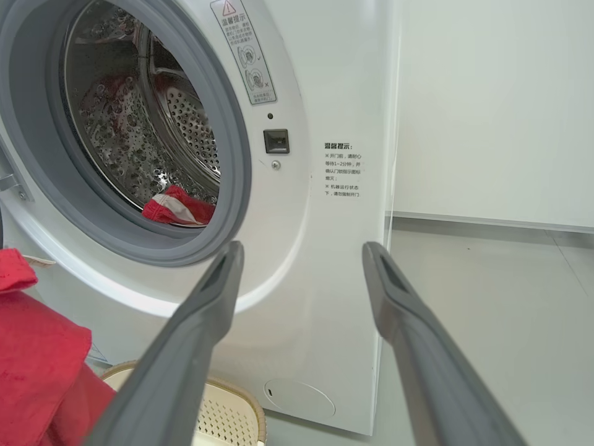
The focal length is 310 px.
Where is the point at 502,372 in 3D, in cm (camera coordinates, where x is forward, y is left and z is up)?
(53.2, -37.1, -26.9)

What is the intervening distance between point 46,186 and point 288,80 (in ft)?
1.152

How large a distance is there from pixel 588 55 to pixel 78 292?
1005mm

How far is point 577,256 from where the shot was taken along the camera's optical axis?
2.595ft

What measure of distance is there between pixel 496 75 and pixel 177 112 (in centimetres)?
68.6

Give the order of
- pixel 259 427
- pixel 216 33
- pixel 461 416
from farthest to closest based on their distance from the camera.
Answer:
1. pixel 259 427
2. pixel 216 33
3. pixel 461 416

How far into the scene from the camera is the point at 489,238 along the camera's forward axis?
0.898m

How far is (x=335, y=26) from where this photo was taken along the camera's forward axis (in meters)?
0.199

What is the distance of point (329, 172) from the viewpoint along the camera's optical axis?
0.247 metres

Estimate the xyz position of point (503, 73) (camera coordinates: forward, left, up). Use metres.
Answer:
(0.652, -0.428, 0.309)

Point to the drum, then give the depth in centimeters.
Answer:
(130,124), 62.8 centimeters

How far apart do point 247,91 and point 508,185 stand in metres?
0.761

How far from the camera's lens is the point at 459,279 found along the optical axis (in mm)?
757

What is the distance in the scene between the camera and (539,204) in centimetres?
76.8

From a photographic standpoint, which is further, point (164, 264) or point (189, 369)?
point (164, 264)

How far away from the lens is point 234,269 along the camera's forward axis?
0.313ft

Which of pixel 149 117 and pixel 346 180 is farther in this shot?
pixel 149 117

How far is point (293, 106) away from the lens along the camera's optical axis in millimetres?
245
